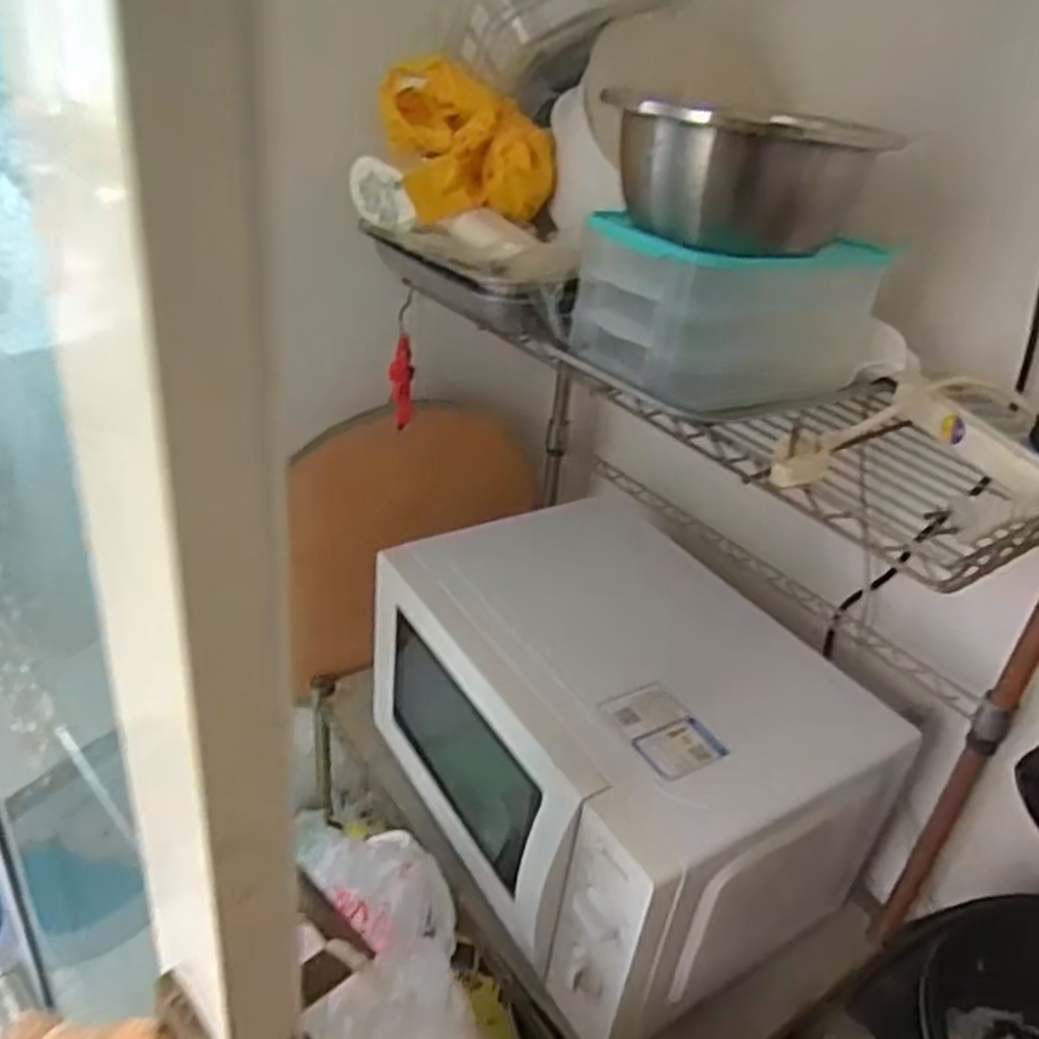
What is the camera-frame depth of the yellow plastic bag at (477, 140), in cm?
76.8
